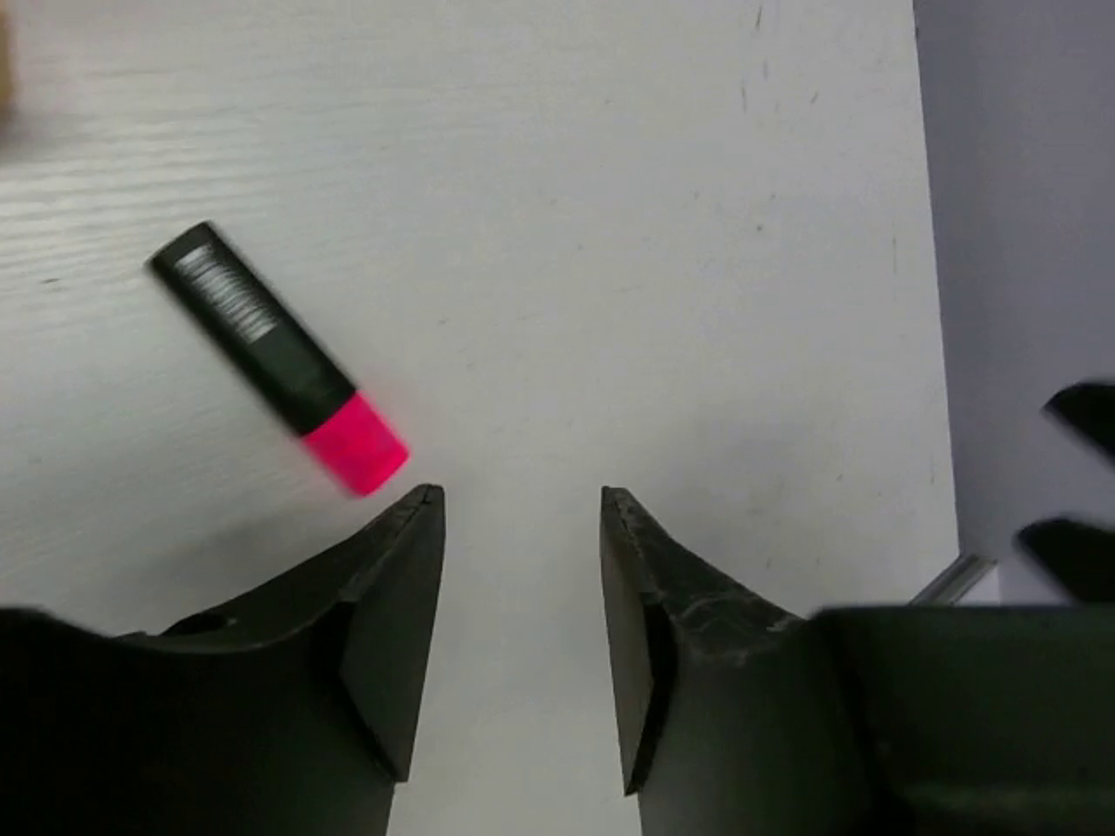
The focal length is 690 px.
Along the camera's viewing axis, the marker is 212 millimeters out.
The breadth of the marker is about 23 millimeters.
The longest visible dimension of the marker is 104 millimeters.
